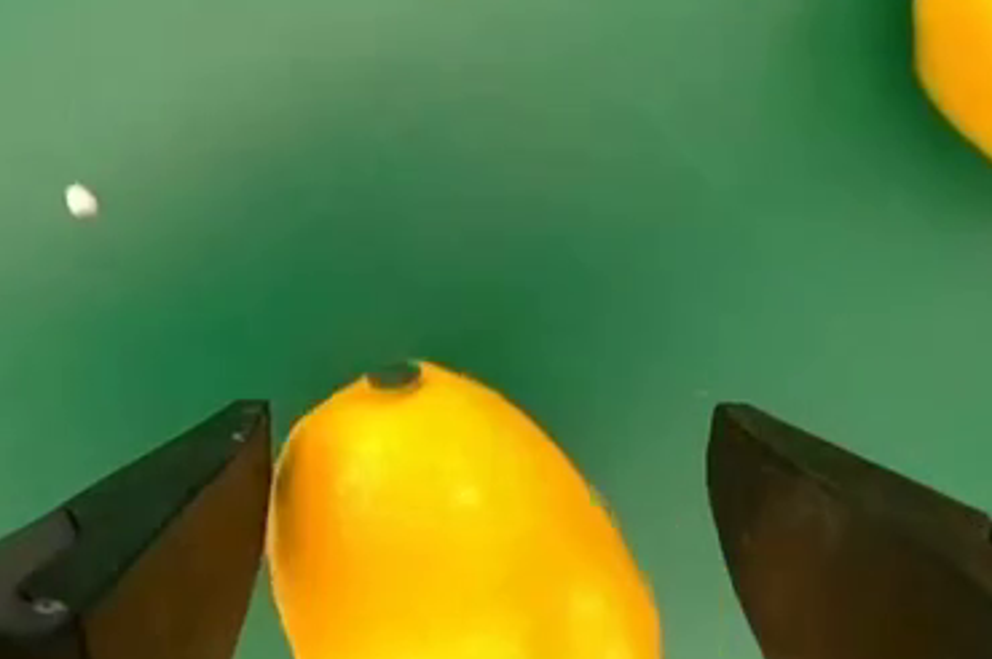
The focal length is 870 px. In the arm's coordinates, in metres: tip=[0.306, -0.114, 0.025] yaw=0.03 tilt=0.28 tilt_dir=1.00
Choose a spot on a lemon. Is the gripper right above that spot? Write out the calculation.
Lemon: at (454, 563)
Spot straight below the gripper: (463, 442)
Gap right in the image ≈ -0.003 m
Gap up in the image ≈ -0.012 m
Image right, in the arm's axes = (cos(yaw), sin(yaw)) = (cos(0.03), sin(0.03)) = (1.000, 0.030)
Image up, in the arm's axes = (-sin(yaw), cos(yaw)) = (-0.030, 1.000)
Move = gap right × image right + gap up × image up = -0.003 × (1.000, 0.030) + (-0.012) × (-0.030, 1.000) = (-0.003, -0.012) m
New position = tip + move = (0.306, -0.114) + (-0.003, -0.012) = (0.303, -0.126) m
Distance to move = √((-0.003)² + (-0.012)²) = 0.012 m
Lined up (within 0.02 m)? 0.012 < 0.02, so yes
